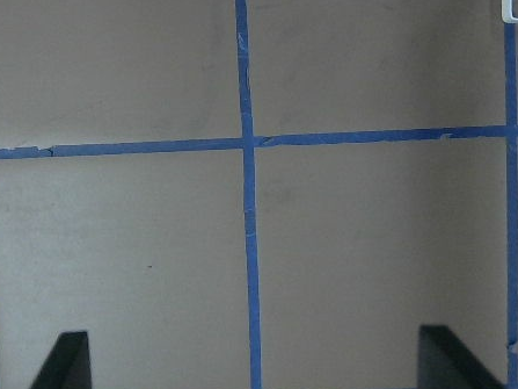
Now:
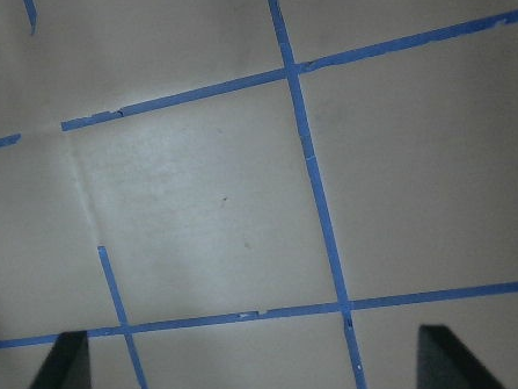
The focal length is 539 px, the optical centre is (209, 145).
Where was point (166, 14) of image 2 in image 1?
[128, 57]
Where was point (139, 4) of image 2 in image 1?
[100, 39]
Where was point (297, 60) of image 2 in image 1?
[255, 133]
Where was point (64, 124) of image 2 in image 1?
out of view
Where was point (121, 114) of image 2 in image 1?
[50, 153]
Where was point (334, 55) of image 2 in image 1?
[293, 135]
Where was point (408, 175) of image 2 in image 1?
[343, 268]
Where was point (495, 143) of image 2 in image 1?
[426, 247]
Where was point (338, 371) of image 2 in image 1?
out of view
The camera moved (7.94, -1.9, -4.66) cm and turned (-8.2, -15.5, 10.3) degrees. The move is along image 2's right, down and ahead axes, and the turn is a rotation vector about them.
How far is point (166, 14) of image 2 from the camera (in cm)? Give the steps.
In image 1: (128, 57)
Lens distortion: small
With the camera's turn undone = (128, 57) rotated by (8.2, 15.5, -10.3) degrees = (252, -20)
Disparity in x = 252 - 166 = 86 px
Pixels from centre = 252 - 209 = 43 px
Depth = (focal length * move right - pixels from centre * move ahead) / disparity = (539 * 7.94 - 43 * (-4.66)) / 86 = (4279.66 - (-200.38)) / 86 = 4480.04 / 86 = 52.1 cm
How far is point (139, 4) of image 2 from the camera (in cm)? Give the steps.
In image 1: (100, 39)
Lens distortion: small
With the camera's turn undone = (100, 39) rotated by (8.2, 15.5, -10.3) degrees = (221, -32)
Disparity in x = 221 - 139 = 82 px
Pixels from centre = 221 - 209 = 12 px
Depth = (focal length * move right - pixels from centre * move ahead) / disparity = (539 * 7.94 - 12 * (-4.66)) / 82 = (4279.66 - (-55.92)) / 82 = 4335.58 / 82 = 52.9 cm
